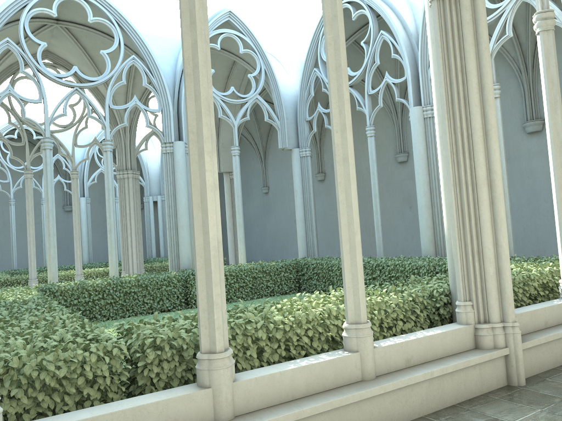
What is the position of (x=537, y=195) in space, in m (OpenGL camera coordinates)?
(6.62, 0.39, -12.59)

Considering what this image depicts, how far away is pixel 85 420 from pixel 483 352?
343 centimetres

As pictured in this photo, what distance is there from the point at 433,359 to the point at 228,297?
7.57m

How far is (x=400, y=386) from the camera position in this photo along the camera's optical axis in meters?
3.84

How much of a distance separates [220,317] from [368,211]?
49.8ft

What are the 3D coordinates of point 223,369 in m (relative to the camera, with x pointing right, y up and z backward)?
(-0.38, -1.06, -3.24)

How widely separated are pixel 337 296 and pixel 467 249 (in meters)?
1.39

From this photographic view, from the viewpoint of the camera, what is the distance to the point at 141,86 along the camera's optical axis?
15.8 metres

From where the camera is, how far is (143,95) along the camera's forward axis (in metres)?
15.9

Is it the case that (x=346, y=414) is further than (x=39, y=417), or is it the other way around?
(x=346, y=414)

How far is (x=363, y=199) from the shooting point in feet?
59.8

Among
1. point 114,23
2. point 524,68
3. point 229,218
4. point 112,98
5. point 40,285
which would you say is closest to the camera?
point 40,285

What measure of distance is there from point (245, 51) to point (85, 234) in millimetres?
13730

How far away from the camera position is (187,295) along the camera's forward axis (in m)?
11.0

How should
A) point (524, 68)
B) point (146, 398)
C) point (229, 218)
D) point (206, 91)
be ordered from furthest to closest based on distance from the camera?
point (229, 218), point (524, 68), point (206, 91), point (146, 398)

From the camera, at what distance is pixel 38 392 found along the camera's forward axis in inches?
126

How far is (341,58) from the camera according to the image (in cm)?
406

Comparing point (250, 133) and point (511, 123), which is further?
point (250, 133)

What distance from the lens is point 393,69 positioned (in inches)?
620

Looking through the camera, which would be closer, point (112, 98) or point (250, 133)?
point (112, 98)

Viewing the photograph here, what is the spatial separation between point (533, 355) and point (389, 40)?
8.23 meters

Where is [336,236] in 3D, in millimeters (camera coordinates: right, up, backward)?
(2250, -1053, -19656)

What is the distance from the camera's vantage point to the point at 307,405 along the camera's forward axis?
3406 mm
